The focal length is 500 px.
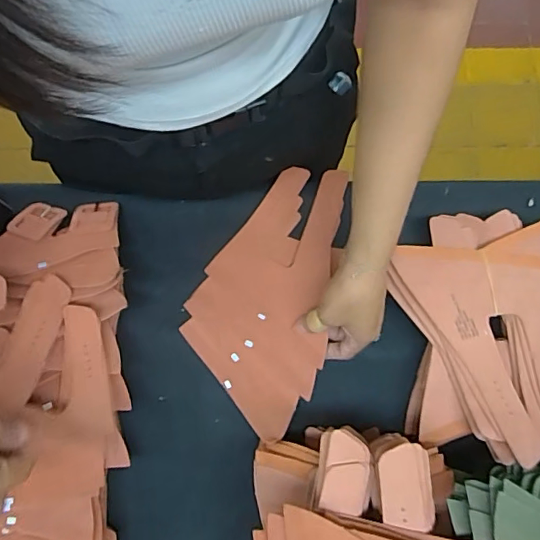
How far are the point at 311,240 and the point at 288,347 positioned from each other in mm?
118

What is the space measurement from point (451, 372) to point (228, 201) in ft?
0.95

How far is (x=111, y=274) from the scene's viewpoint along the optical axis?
1.609ft

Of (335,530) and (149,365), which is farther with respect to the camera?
(149,365)

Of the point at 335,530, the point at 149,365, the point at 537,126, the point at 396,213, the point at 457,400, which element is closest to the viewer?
the point at 335,530

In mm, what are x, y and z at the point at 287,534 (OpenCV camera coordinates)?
(11, 177, 354)

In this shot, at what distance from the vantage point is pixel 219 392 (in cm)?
52.5

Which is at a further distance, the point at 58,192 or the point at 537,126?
the point at 537,126

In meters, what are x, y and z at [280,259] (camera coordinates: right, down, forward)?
(0.011, -0.012, 0.544)

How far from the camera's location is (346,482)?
0.39 m

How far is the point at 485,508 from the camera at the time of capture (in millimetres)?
364

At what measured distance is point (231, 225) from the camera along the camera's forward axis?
0.56 m

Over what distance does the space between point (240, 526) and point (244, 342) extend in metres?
0.17

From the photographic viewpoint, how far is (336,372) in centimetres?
52.9

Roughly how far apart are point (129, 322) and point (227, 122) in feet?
0.83

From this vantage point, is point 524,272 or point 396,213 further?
point 524,272

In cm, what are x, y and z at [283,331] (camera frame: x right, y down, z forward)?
(1.4, 6.2, 52.0)

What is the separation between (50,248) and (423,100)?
385 millimetres

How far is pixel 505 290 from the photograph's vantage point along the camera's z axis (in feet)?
1.56

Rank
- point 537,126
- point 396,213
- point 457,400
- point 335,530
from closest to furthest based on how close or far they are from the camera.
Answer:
1. point 335,530
2. point 396,213
3. point 457,400
4. point 537,126

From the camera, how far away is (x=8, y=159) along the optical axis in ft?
4.69

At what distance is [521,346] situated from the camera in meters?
0.47

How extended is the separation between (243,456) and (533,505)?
255 mm
